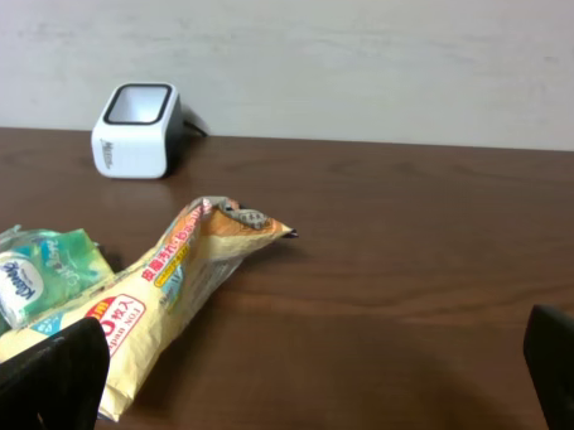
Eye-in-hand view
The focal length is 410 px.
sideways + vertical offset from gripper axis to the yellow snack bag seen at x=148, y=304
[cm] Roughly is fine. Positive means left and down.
(9, 8)
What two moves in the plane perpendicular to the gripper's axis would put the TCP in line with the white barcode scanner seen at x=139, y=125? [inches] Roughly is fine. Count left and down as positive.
(8, 2)
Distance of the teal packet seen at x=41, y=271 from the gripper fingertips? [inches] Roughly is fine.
11
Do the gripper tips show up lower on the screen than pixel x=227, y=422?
no
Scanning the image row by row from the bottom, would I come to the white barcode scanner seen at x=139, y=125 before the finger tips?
no
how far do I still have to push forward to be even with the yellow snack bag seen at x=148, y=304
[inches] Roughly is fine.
5
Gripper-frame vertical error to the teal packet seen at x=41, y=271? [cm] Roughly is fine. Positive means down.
9
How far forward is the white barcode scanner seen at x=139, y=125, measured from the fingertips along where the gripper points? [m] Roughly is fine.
0.40
